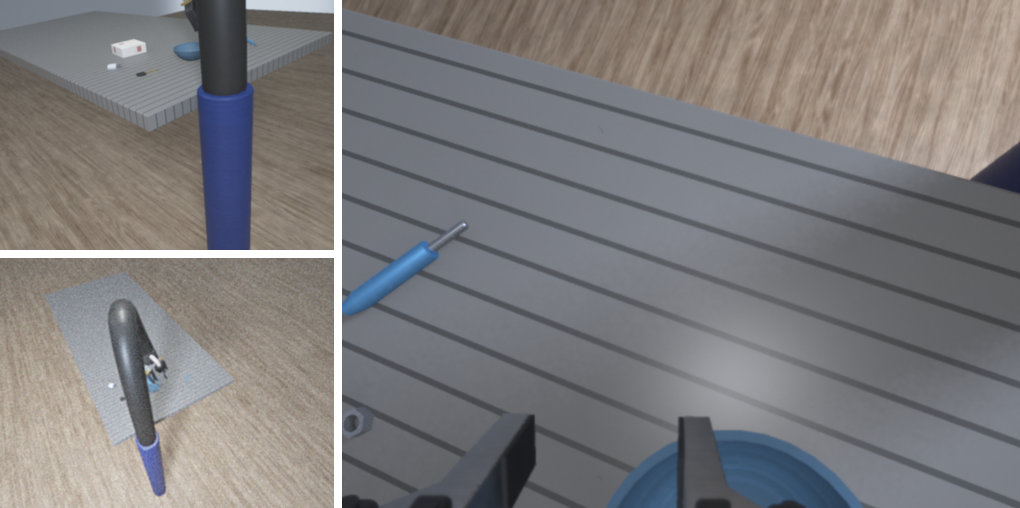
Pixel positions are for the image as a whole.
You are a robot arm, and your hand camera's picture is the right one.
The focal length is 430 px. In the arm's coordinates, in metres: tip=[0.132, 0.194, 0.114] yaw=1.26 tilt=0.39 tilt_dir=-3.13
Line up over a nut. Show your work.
Nut: at (350, 422)
Where the gripper would land: (637, 420)
Gap right in the picture ~ -0.114 m
Gap up in the picture ~ -0.005 m
Picture right, in the arm's axes = (cos(yaw), sin(yaw)) = (cos(1.26), sin(1.26)) = (0.306, 0.952)
Picture up, in the arm's axes = (-sin(yaw), cos(yaw)) = (-0.952, 0.306)
Move = gap right * picture right + gap up * picture up = -0.114 * (0.306, 0.952) + (-0.005) * (-0.952, 0.306) = (-0.030, -0.110) m
Goal = tip + move = (0.132, 0.194) + (-0.030, -0.110) = (0.102, 0.084) m
Distance to move = sqrt((-0.030)**2 + (-0.110)**2) = 0.114 m
Already lined up (within 0.02 m)? 0.114 >= 0.02, so no
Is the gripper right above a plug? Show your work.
Plug: at (398, 272)
Where the gripper would land: (637, 420)
Gap right in the picture ~ -0.098 m
Gap up in the picture ~ 0.055 m
Picture right, in the arm's axes = (cos(yaw), sin(yaw)) = (cos(1.26), sin(1.26)) = (0.306, 0.952)
Picture up, in the arm's axes = (-sin(yaw), cos(yaw)) = (-0.952, 0.306)
Move = gap right * picture right + gap up * picture up = -0.098 * (0.306, 0.952) + 0.055 * (-0.952, 0.306) = (-0.082, -0.076) m
Goal = tip + move = (0.132, 0.194) + (-0.082, -0.076) = (0.050, 0.118) m
Distance to move = sqrt((-0.082)**2 + (-0.076)**2) = 0.112 m
Lined up (within 0.02 m)? 0.112 >= 0.02, so no
